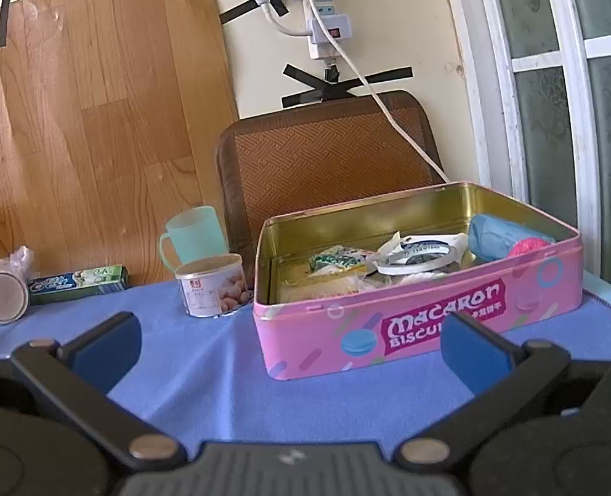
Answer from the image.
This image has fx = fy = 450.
Prompt: Range to the spot at pixel x=164, y=294?
Response: 25.0 inches

Prompt: Range to the spot at pixel x=566, y=263?
Response: 13.8 inches

Prompt: Range to the spot at pixel x=344, y=109?
Response: 28.2 inches

Prompt: Range to the spot at pixel x=606, y=29?
Response: 15.3 inches

Prompt: Range to the spot at pixel x=182, y=383?
Response: 14.5 inches

Prompt: Range to the spot at pixel x=219, y=188?
Response: 29.2 inches

